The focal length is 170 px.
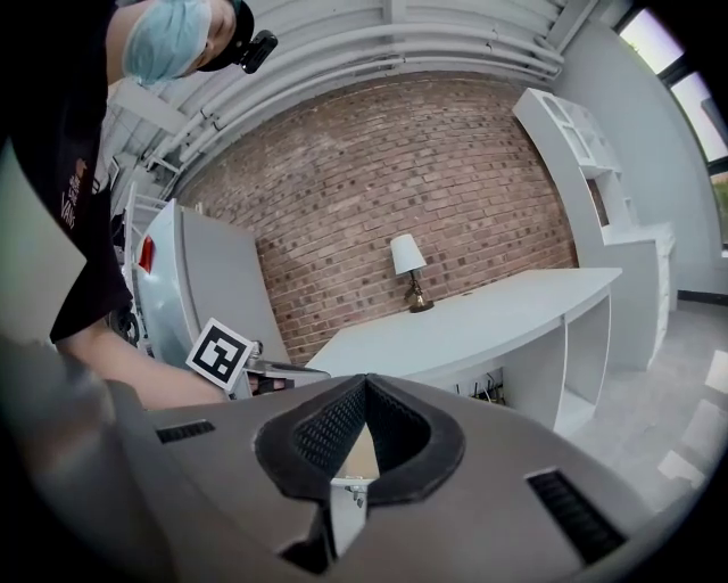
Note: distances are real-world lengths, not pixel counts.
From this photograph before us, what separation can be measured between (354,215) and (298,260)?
443 millimetres

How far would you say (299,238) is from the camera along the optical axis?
1.028 m

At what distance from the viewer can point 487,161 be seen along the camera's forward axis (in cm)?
84.4

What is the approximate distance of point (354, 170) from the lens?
0.959 metres

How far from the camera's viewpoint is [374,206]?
960mm

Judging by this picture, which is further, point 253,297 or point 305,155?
point 305,155

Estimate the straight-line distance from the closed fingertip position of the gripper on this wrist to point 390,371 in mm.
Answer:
340

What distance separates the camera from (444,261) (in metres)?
0.931

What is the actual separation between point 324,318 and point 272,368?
2.753 feet

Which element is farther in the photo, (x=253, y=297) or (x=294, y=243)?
(x=294, y=243)

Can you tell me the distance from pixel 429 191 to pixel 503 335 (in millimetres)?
897

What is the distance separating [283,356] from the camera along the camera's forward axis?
0.975 meters

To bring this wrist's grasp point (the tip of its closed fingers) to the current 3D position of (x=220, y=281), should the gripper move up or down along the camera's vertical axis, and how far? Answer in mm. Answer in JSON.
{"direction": "up", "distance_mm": 83}

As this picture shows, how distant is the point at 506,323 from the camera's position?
1.302 ft

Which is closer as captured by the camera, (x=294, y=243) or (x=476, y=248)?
(x=476, y=248)

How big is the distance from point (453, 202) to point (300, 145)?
1130 millimetres

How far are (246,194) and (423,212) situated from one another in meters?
1.293

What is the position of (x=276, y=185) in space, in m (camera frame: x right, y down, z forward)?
(-0.618, -0.731, 1.029)

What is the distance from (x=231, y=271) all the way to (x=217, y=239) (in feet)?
0.591

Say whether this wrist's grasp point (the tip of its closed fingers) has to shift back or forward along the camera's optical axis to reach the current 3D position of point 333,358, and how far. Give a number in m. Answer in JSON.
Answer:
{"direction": "forward", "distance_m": 0.488}

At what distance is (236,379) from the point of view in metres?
0.154

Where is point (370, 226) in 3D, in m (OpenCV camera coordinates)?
(0.035, -0.365, 0.971)

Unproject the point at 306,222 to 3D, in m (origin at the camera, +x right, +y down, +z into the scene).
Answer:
(-0.366, -0.416, 1.017)

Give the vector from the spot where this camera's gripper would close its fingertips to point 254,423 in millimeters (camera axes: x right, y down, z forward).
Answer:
(-35, -2, -59)

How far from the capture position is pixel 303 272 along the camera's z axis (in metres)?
1.038
